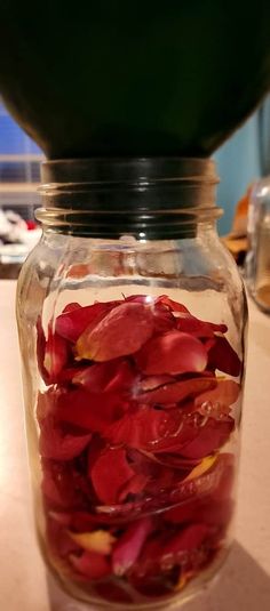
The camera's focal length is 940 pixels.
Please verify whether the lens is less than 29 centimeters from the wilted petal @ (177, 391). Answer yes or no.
no
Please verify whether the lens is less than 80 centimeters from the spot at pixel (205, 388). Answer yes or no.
yes
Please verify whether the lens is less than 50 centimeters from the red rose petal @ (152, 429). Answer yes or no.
yes
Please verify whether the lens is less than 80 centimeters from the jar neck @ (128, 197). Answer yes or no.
yes
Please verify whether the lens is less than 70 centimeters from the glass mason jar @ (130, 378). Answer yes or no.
yes
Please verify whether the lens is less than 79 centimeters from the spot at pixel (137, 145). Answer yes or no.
yes
